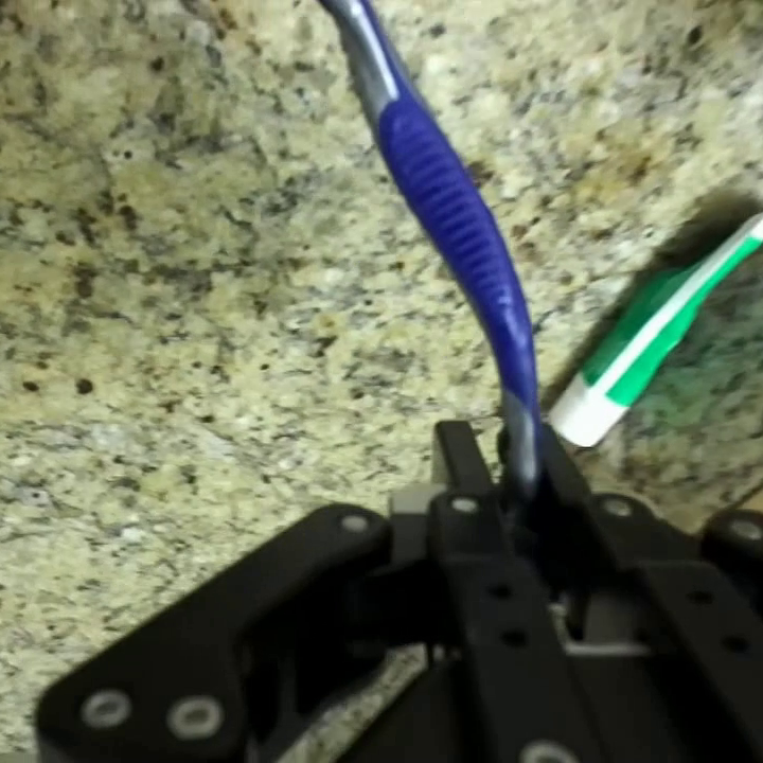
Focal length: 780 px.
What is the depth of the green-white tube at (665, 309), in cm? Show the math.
Real size ≈ 2.2 cm
Endpoints: (642, 290), (688, 327)
Apparent size = √((688 − 642)² + (327 − 290)²) = 59 px
Distance from the camera = focal length × real size / apparent size = 780 × 2.2 / 59 = 29.1 cm
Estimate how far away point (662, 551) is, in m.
0.114
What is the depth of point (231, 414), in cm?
29.4
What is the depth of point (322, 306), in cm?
27.0
